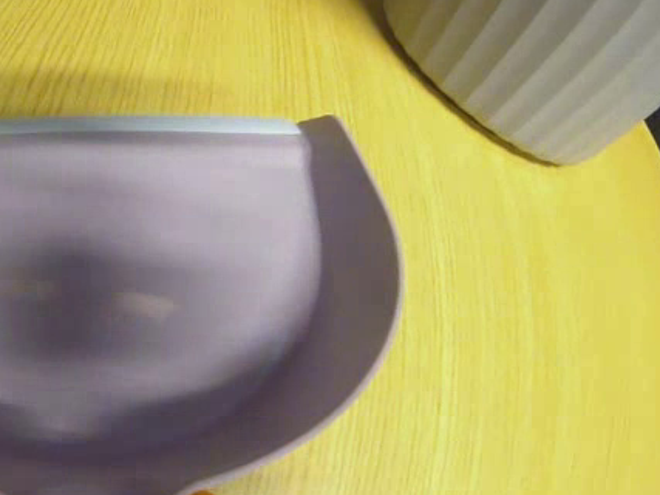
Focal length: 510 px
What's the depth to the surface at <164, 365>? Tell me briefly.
The range from the camera to the surface at <164, 365> is 0.14 m.
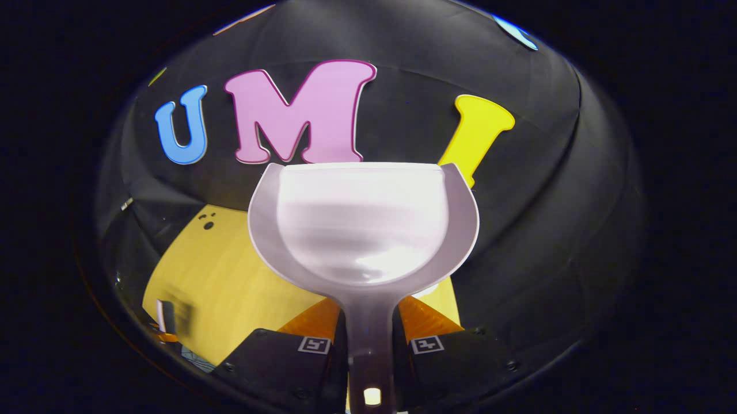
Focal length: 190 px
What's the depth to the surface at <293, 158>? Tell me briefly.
The range from the camera to the surface at <293, 158> is 0.24 m.
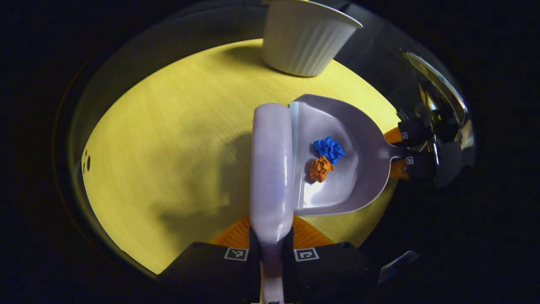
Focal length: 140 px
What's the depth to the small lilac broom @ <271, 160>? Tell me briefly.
The range from the camera to the small lilac broom @ <271, 160> is 0.11 m.
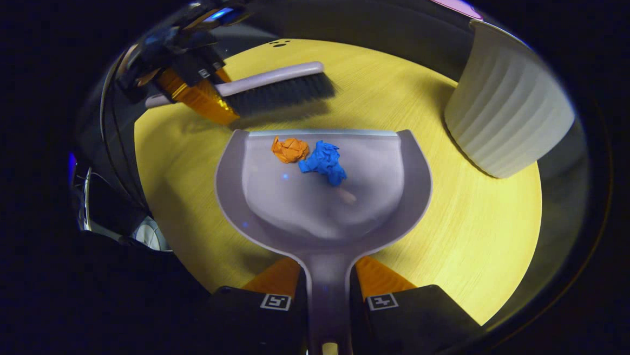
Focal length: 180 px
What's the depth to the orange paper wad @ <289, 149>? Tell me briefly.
The range from the camera to the orange paper wad @ <289, 149> is 0.18 m.
